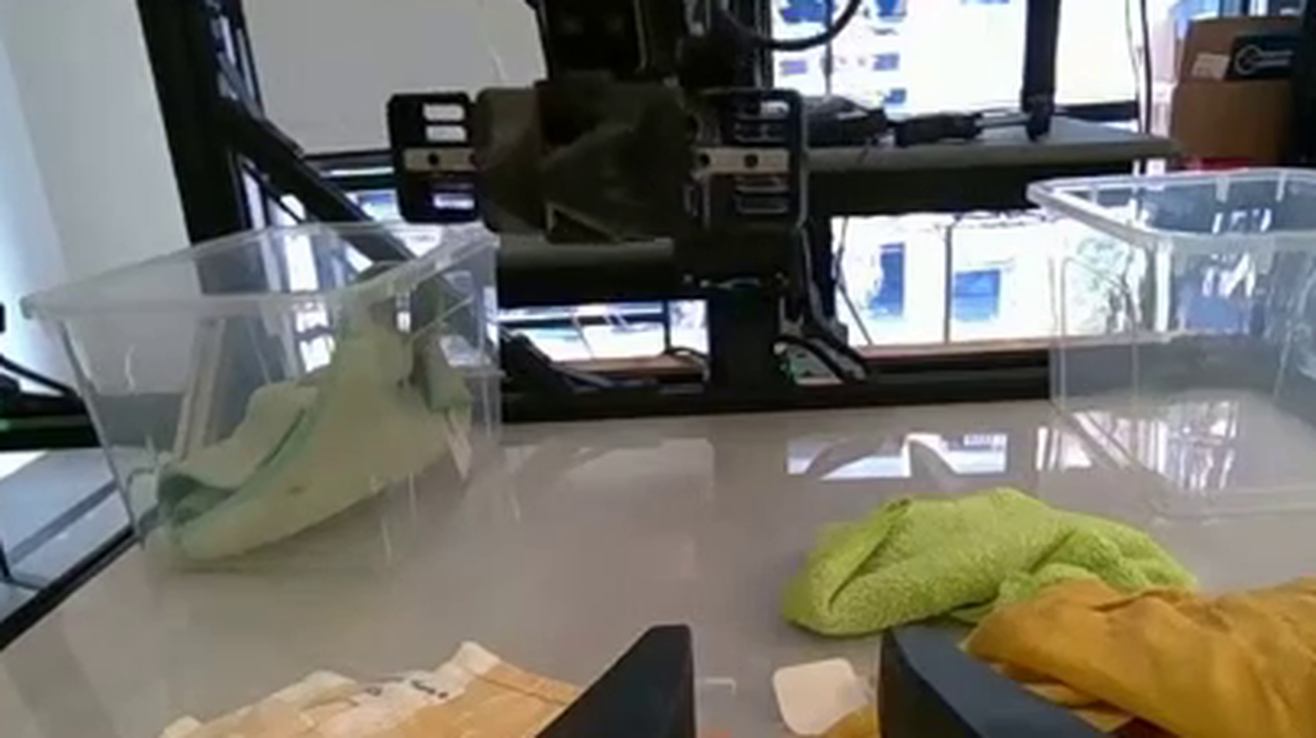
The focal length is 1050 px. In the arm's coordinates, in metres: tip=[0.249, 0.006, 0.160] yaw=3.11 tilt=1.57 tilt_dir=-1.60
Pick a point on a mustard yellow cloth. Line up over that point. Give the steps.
Mustard yellow cloth: pixel (1307, 717)
Where the gripper would land: below the image
Error right in the image: about 0.141 m
Error up in the image: about 0.135 m
Image right, in the arm's axes = (cos(yaw), sin(yaw)) = (cos(3.11), sin(3.11)) = (-1.000, 0.032)
Image up, in the arm's axes = (-sin(yaw), cos(yaw)) = (-0.032, -1.000)
Move = error right * image right + error up * image up = 0.141 * (-1.000, 0.032) + 0.135 * (-0.032, -1.000) = (-0.145, -0.130) m
New position = tip + move = (0.249, 0.006) + (-0.145, -0.130) = (0.104, -0.124) m
Length of the move = sqrt((-0.145)^2 + (-0.130)^2) = 0.195 m
Already lined up (within 0.02 m)? 0.195 >= 0.02, so no
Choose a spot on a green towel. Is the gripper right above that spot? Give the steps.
Green towel: pixel (943, 555)
Where the gripper would land: below the image
Error right in the image: about 0.089 m
Error up in the image: about 0.320 m
Image right, in the arm's axes = (cos(yaw), sin(yaw)) = (cos(3.11), sin(3.11)) = (-1.000, 0.032)
Image up, in the arm's axes = (-sin(yaw), cos(yaw)) = (-0.032, -1.000)
Move = error right * image right + error up * image up = 0.089 * (-1.000, 0.032) + 0.320 * (-0.032, -1.000) = (-0.099, -0.317) m
New position = tip + move = (0.249, 0.006) + (-0.099, -0.317) = (0.150, -0.311) m
Length of the move = sqrt((-0.099)^2 + (-0.317)^2) = 0.332 m
Lined up (within 0.02 m)? 0.332 >= 0.02, so no
